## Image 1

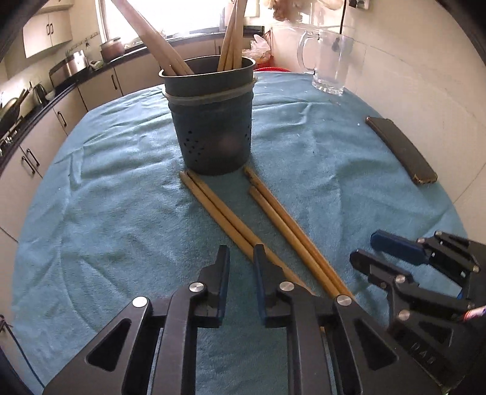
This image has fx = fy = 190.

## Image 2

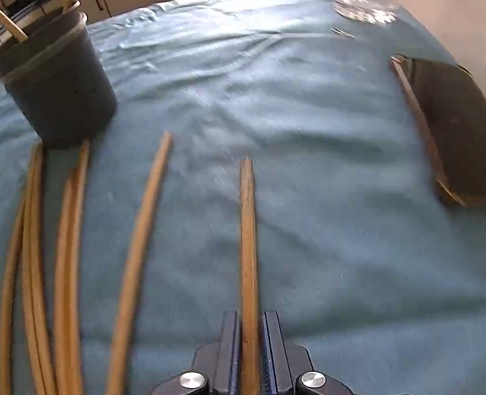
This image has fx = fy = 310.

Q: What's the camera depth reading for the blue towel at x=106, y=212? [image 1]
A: 16 cm
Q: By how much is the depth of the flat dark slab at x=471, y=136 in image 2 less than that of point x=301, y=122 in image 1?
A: 8 cm
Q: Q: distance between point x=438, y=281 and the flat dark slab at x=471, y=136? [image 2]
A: 11 cm
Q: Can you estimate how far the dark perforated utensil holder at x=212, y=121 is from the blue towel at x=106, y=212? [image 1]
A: 14 cm
